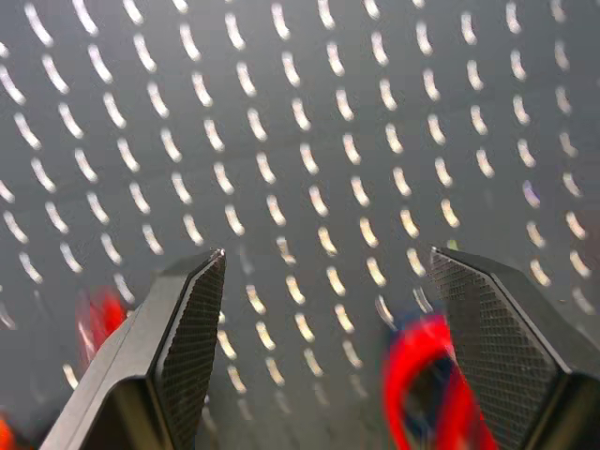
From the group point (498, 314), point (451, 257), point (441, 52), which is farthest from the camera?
point (441, 52)

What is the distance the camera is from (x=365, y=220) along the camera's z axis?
0.566ft

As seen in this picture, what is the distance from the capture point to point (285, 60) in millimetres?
169

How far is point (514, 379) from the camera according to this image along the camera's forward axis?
0.07 m

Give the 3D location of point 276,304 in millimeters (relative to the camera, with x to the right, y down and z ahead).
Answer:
(-11, 37, 177)

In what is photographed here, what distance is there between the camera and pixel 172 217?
0.571 feet

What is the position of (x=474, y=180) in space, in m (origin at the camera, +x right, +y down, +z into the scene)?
(0.081, -0.021, 0.170)

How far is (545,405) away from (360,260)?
115 millimetres

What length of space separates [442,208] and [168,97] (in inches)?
5.43

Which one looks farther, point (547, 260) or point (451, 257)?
point (547, 260)

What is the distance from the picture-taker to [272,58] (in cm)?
16.9

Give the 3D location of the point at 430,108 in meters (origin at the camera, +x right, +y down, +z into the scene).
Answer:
(0.060, -0.055, 0.170)

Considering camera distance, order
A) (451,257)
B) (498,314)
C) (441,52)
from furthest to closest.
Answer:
(441,52)
(451,257)
(498,314)

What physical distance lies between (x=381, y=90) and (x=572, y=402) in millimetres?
144

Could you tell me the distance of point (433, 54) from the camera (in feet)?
0.55

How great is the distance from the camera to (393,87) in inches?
6.68

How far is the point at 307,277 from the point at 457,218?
0.07 meters

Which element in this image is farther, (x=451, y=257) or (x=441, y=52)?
(x=441, y=52)

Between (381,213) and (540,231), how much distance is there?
0.08 meters

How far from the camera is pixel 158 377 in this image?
0.199ft

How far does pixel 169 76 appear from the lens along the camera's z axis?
6.70 inches

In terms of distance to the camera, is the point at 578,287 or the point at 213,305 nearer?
the point at 213,305

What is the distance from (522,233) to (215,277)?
151 mm
